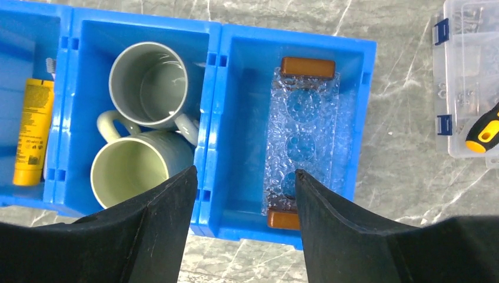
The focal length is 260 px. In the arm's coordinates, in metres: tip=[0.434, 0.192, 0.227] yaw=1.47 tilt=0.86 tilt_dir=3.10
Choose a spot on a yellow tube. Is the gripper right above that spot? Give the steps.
Yellow tube: at (39, 94)
Where the gripper would land: (260, 152)
Error right in the image ≈ -0.312 m
Error up in the image ≈ 0.082 m
Image right, in the arm's axes = (cos(yaw), sin(yaw)) = (cos(1.47), sin(1.47)) = (0.101, 0.995)
Image up, in the arm's axes = (-sin(yaw), cos(yaw)) = (-0.995, 0.101)
Move = error right · image right + error up · image up = -0.312 · (0.101, 0.995) + 0.082 · (-0.995, 0.101) = (-0.113, -0.302) m
Target = tip + move = (0.434, 0.192) + (-0.113, -0.302) = (0.321, -0.110) m
Length of the move = √((-0.113)² + (-0.302)²) = 0.322 m
Lined up (within 0.02 m)? 0.322 ≥ 0.02, so no
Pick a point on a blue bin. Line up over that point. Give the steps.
Blue bin: at (80, 35)
Where the gripper would land: (260, 152)
Error right in the image ≈ -0.177 m
Error up in the image ≈ 0.123 m
Image right, in the arm's axes = (cos(yaw), sin(yaw)) = (cos(1.47), sin(1.47)) = (0.101, 0.995)
Image up, in the arm's axes = (-sin(yaw), cos(yaw)) = (-0.995, 0.101)
Move = error right · image right + error up · image up = -0.177 · (0.101, 0.995) + 0.123 · (-0.995, 0.101) = (-0.140, -0.164) m
Target = tip + move = (0.434, 0.192) + (-0.140, -0.164) = (0.294, 0.028) m
Length of the move = √((-0.140)² + (-0.164)²) = 0.216 m
Lined up before the move (within 0.02 m)? 0.216 ≥ 0.02, so no
